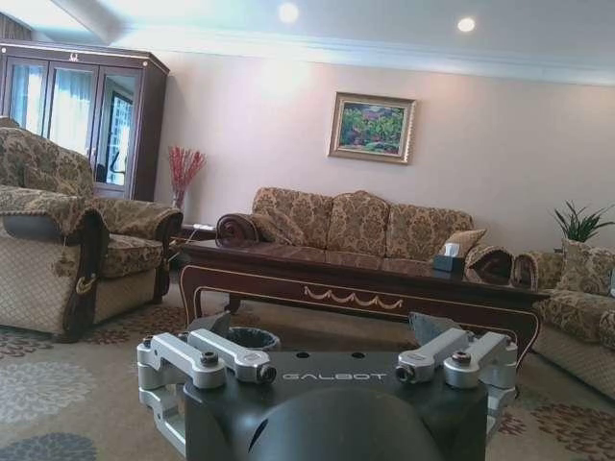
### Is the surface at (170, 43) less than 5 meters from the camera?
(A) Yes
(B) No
A

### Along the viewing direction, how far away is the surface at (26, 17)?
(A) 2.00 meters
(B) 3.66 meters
B

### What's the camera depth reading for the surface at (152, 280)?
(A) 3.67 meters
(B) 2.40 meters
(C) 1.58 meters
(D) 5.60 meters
B

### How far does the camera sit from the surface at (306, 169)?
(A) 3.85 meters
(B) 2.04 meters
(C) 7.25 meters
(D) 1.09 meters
A

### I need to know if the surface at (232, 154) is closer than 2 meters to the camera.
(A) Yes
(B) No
B

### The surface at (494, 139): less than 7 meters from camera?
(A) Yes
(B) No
A

